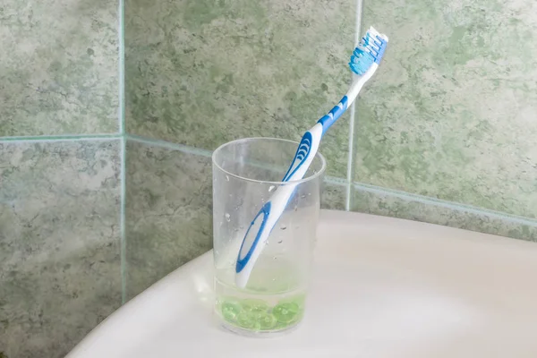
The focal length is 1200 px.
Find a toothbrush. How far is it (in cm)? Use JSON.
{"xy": [305, 156], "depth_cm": 73.3}
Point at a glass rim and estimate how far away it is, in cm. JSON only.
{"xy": [268, 181], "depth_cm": 77.1}
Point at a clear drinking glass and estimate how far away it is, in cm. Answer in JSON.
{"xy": [282, 245], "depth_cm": 74.3}
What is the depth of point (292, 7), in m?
0.832
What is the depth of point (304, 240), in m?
0.749
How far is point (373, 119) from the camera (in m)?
0.832
